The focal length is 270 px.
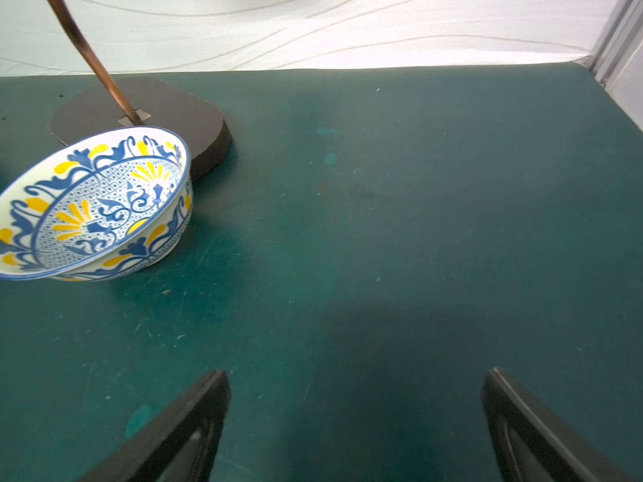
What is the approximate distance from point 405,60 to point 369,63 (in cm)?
5.0

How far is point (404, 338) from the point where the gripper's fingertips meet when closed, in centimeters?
8.6

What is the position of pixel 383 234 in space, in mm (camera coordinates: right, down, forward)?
(52, -5, 218)

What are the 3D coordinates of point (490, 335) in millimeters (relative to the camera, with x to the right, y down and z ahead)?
(108, 56, 165)

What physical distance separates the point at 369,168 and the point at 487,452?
21.7cm

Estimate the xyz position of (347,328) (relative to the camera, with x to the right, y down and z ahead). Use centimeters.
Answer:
(1.8, 5.3, 17.7)

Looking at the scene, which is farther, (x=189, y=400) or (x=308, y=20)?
(x=308, y=20)

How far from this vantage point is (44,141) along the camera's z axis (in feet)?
1.125

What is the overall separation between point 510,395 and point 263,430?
0.127m

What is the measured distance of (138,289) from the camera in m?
0.211

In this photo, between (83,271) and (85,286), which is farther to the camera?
(85,286)

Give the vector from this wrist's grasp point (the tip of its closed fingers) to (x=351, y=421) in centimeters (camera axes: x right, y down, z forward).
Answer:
(0.5, 4.2, 5.3)

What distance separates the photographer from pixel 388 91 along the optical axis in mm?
356

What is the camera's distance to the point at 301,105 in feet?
1.145

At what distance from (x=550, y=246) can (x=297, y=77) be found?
1.209ft

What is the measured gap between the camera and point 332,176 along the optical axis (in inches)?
10.34

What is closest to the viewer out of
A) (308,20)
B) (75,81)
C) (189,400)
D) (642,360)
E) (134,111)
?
(189,400)

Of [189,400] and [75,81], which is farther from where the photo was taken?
[75,81]

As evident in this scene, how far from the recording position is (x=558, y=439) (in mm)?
60

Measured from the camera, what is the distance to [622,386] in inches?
5.54

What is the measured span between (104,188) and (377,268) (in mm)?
226

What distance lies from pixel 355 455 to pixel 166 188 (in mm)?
225

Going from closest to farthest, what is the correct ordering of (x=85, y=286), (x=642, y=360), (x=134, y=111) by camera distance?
(x=642, y=360), (x=85, y=286), (x=134, y=111)

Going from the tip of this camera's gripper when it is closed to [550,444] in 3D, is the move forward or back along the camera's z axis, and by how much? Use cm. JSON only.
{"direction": "back", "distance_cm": 3.3}

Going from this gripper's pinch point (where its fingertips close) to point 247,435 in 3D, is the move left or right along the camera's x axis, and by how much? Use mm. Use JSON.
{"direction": "left", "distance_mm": 51}

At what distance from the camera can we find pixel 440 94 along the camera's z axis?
13.41 inches

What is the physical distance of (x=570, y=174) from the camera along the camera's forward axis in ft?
0.781
